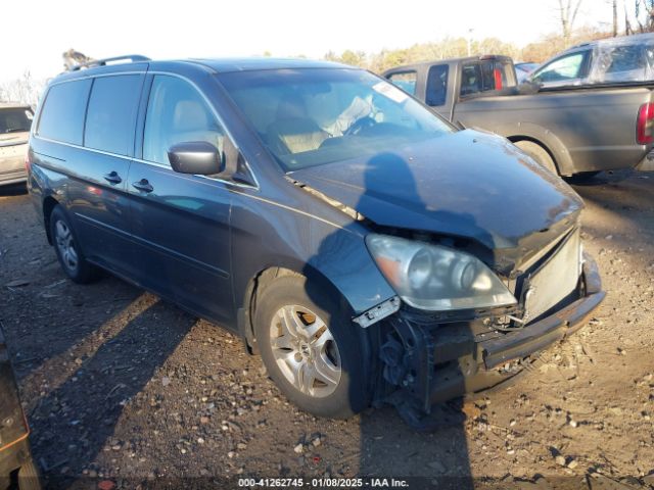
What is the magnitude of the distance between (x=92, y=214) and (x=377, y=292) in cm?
292

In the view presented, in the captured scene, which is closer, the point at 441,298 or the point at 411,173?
the point at 441,298

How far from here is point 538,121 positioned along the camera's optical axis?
20.9 feet

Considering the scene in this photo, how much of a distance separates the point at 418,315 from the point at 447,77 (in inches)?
231

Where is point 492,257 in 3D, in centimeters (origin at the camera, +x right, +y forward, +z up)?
(74, 240, -6)

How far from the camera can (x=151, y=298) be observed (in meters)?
4.67

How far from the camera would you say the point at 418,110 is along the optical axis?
404 centimetres

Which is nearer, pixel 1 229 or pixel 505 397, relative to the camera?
pixel 505 397

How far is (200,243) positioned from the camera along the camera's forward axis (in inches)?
127

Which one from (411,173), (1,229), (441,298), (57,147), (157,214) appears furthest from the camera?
(1,229)

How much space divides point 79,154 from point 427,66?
16.6 feet

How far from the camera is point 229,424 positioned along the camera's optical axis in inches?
115

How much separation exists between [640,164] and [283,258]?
15.9 ft

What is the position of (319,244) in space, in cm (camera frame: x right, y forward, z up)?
(-4, 257, 0)

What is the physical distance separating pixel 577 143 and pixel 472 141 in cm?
325

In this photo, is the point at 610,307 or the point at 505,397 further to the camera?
the point at 610,307

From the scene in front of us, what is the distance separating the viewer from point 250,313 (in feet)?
10.1

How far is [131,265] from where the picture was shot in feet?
13.2

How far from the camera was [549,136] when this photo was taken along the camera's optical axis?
6.28 metres

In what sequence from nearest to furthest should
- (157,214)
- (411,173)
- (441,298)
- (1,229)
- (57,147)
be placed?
(441,298) → (411,173) → (157,214) → (57,147) → (1,229)

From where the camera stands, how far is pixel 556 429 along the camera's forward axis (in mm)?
2703

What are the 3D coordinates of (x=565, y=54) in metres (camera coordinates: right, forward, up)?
(4.12, 9.20, 3.29)

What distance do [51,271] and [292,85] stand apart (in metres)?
3.73
